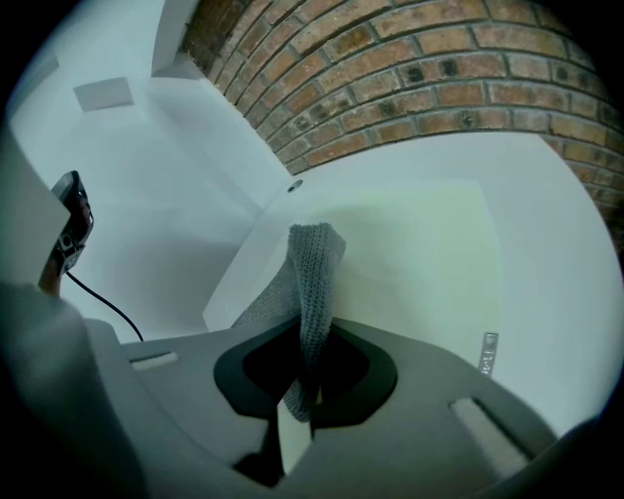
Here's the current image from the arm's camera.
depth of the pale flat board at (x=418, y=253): 15.9 centimetres
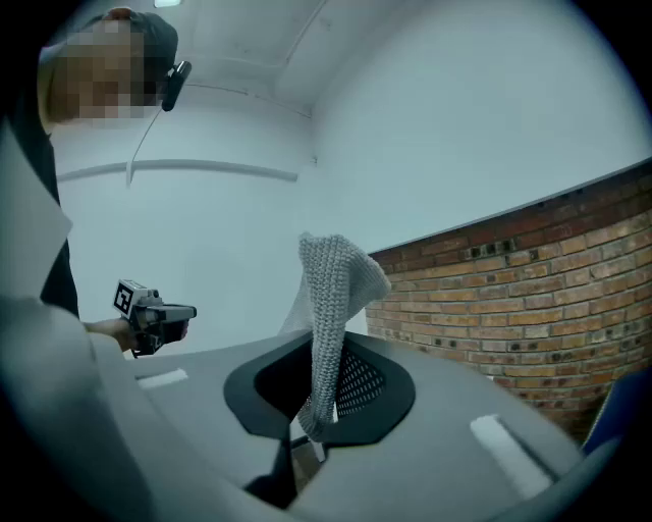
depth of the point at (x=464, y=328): 51.4 centimetres
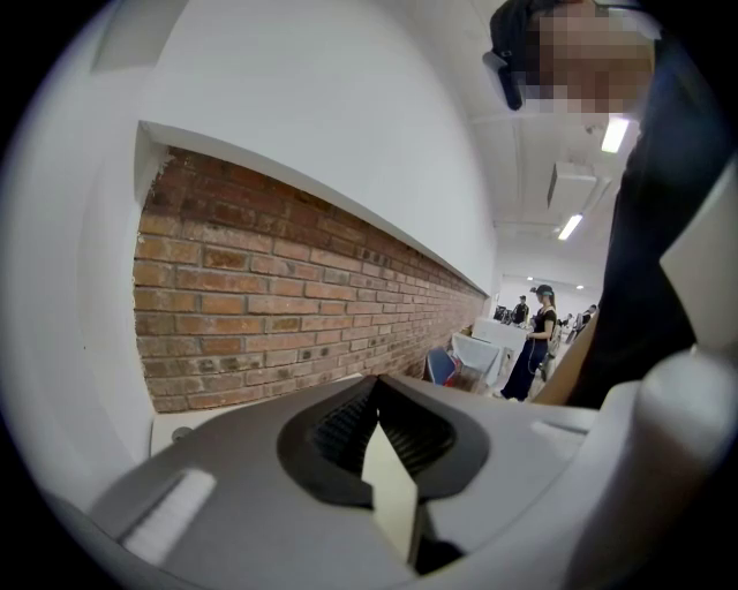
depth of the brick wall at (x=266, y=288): 46.0 centimetres
